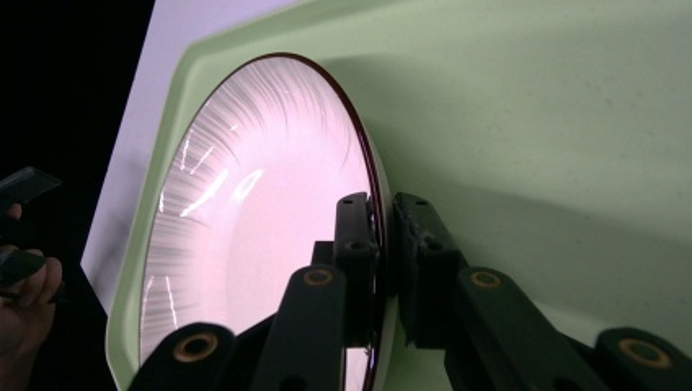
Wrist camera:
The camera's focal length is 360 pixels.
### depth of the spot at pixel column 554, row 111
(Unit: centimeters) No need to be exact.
10

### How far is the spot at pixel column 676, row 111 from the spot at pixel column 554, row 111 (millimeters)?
25

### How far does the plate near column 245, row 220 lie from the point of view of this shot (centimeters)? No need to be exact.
19

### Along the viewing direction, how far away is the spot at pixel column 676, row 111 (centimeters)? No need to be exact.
8

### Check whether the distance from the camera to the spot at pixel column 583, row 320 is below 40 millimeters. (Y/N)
N

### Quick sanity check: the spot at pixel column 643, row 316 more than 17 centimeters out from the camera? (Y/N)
N

